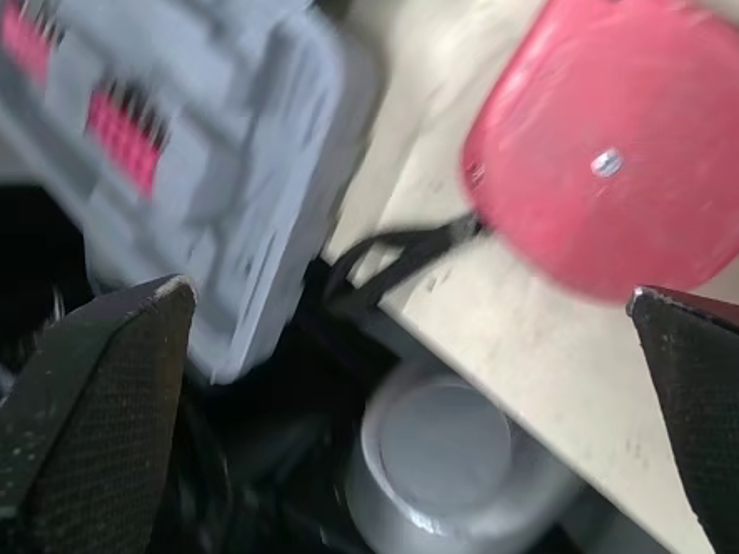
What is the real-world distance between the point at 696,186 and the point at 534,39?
44mm

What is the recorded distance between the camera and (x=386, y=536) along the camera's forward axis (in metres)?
0.353

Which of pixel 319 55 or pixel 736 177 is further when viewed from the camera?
pixel 319 55

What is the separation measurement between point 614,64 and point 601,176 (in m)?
0.021

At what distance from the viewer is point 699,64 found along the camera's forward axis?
0.370 ft

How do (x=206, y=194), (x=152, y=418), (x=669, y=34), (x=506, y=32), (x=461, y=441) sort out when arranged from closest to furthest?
(x=152, y=418) → (x=669, y=34) → (x=506, y=32) → (x=206, y=194) → (x=461, y=441)

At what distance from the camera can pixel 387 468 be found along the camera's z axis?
1.117 ft

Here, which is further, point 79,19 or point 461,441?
point 461,441

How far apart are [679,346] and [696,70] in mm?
55

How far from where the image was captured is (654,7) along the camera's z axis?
0.378ft

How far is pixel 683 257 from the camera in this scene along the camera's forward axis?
0.409 feet

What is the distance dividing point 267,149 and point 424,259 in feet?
0.197

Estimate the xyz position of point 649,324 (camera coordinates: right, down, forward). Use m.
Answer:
(0.041, 0.007, 0.096)

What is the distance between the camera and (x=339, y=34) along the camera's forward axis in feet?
0.509

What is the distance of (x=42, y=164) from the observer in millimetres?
272

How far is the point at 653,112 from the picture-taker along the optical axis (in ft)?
0.392

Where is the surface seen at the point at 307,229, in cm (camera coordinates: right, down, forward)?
(-1.8, -1.4, 18.7)

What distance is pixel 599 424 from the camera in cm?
16.1

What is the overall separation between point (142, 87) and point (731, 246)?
0.181 meters

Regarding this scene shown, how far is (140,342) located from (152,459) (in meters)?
0.015

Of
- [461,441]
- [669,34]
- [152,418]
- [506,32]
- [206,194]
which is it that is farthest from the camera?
[461,441]

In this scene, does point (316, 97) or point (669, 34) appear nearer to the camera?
point (669, 34)

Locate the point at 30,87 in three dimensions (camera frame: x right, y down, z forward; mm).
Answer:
(-141, -79, 267)
